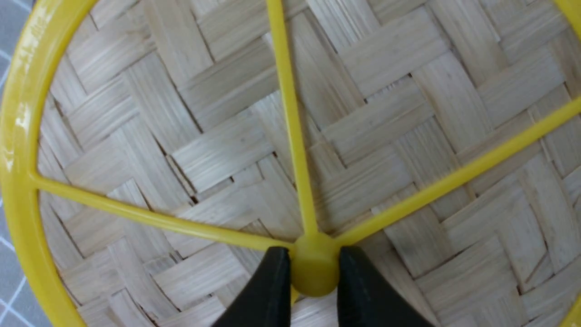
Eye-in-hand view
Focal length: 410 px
How far into the scene is point (x=246, y=114), counting from the camera? A rough figure will do.
Answer:
~13 centimetres
In three-dimensional space, how far apart are point (x=526, y=222) and point (x=445, y=274)? A rough figure will do.
Answer:
~3 centimetres
Depth of point (x=549, y=86) from the viewer? A rough figure will do.
Answer:
~12 centimetres
Point (x=219, y=214) — depth? A rough figure will do.
Answer:
~13 centimetres
Please tell me the depth of point (x=417, y=230) as seen from the camera. A rough figure will do.
Answer:
~13 centimetres
From where this photo was taken, how far away is point (x=445, y=274)? A rough figure will do.
Answer:
~13 centimetres
